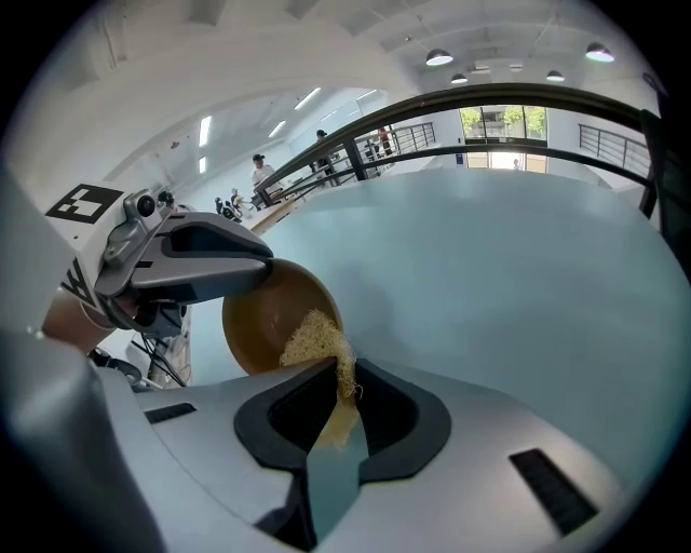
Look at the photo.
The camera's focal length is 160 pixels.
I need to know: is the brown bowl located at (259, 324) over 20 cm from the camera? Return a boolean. false
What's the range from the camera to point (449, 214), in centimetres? I'd say 24.1 cm.
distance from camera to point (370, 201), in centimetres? That's 41.2 cm.
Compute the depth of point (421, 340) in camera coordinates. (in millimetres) That's 131 mm.
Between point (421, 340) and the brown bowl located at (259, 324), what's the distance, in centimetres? Roughly 15.0 cm.
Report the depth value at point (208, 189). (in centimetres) It's 393.0 cm away.
